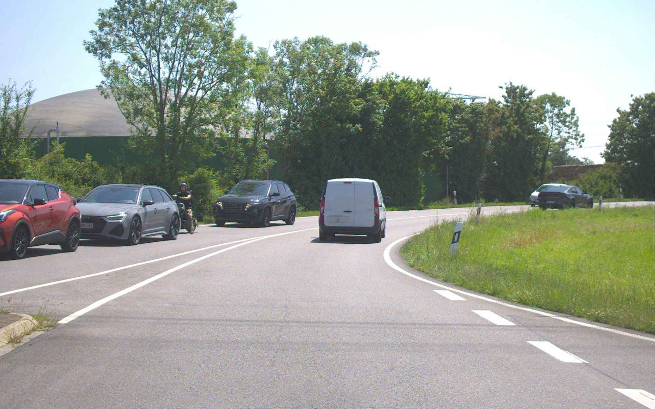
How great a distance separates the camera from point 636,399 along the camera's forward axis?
29.2 feet

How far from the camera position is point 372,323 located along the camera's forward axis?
13670 millimetres

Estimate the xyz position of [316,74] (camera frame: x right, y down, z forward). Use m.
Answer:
(-0.45, -6.09, 57.06)

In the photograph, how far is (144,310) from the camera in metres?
14.1

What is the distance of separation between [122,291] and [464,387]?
27.0 feet

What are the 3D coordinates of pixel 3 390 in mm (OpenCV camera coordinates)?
(-2378, 1395, 8641)

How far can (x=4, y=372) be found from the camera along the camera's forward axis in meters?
9.45

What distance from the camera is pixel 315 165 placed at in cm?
5999

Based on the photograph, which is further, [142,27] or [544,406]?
[142,27]

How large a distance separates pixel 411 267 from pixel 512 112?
58.1 meters

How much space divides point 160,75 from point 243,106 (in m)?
3.44

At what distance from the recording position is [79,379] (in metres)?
9.17

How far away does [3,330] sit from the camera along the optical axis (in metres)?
11.4

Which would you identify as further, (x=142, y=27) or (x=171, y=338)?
(x=142, y=27)

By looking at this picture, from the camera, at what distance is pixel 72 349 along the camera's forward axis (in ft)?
35.3

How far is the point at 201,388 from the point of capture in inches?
351

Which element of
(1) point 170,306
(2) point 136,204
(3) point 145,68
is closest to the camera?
(1) point 170,306

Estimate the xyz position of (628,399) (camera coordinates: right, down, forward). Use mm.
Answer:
(2284, 1495, 8817)

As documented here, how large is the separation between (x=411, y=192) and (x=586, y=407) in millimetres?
58247

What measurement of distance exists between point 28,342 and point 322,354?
9.15 ft

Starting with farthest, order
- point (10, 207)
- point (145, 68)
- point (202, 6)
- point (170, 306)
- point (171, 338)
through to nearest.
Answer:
point (145, 68) → point (202, 6) → point (10, 207) → point (170, 306) → point (171, 338)

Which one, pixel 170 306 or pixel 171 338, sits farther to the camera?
pixel 170 306

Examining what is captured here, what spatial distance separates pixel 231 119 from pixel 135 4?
6.42 metres
